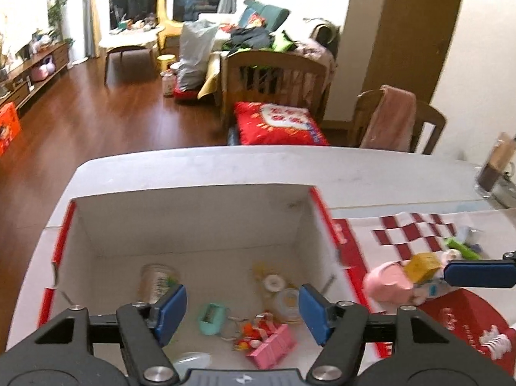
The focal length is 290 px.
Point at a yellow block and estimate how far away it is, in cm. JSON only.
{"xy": [423, 267], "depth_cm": 32.4}
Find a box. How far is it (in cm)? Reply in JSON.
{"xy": [193, 206], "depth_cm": 31.8}
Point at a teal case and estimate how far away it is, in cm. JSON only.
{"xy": [211, 317], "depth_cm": 29.7}
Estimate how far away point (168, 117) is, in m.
2.158
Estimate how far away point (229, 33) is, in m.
2.112
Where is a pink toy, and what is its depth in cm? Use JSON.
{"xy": [390, 284], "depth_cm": 33.6}
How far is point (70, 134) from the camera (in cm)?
193.2
